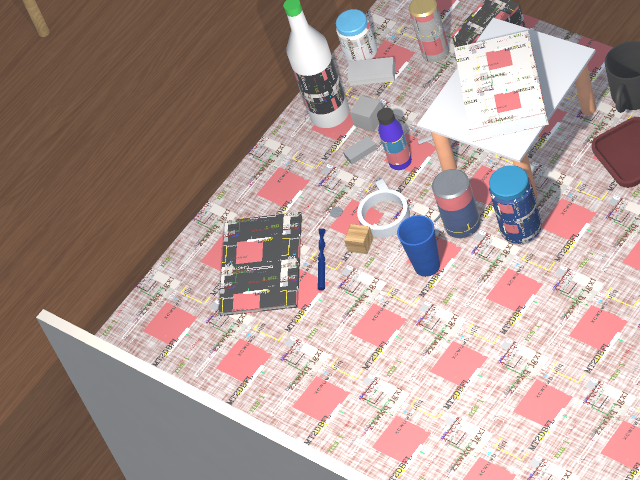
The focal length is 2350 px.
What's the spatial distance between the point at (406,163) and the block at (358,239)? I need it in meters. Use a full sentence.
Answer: The straight-line distance between the point at (406,163) and the block at (358,239) is 0.20 m.
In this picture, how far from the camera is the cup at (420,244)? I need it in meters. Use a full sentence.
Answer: The estimated depth of the cup at (420,244) from the camera is 4.04 m.
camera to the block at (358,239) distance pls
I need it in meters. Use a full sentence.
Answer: The distance from the camera to the block at (358,239) is 4.16 m.
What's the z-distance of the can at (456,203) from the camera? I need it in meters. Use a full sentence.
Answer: The camera's distance to the can at (456,203) comes out to 4.08 m.
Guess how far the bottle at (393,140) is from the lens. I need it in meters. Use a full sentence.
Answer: Looking through the camera, the bottle at (393,140) is about 4.22 m away.
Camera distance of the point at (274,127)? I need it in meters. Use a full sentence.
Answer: From where the picture was taken, the point at (274,127) is about 4.42 m away.
